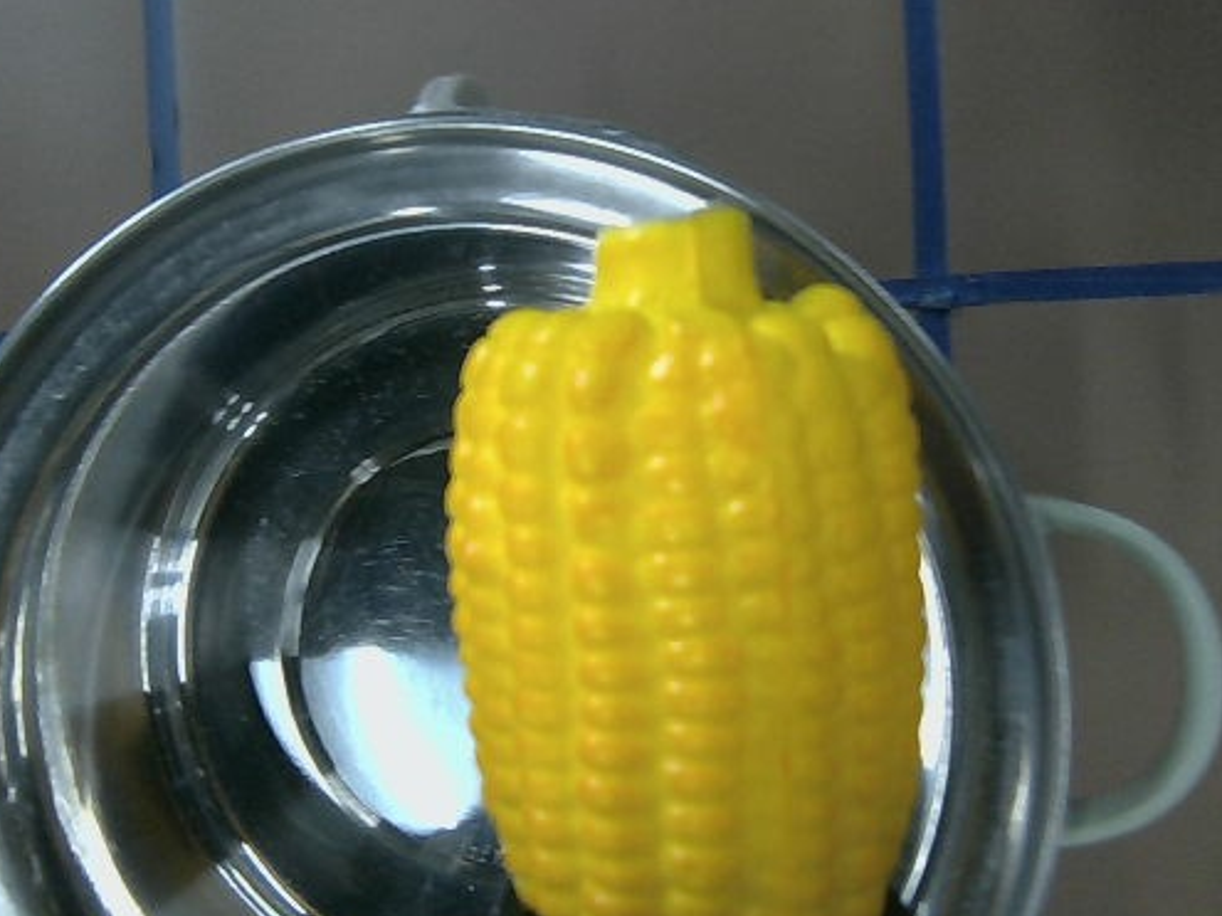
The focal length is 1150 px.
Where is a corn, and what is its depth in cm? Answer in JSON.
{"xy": [680, 662], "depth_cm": 11.4}
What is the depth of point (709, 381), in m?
0.12
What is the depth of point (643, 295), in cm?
12.4
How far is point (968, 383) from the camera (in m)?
0.36
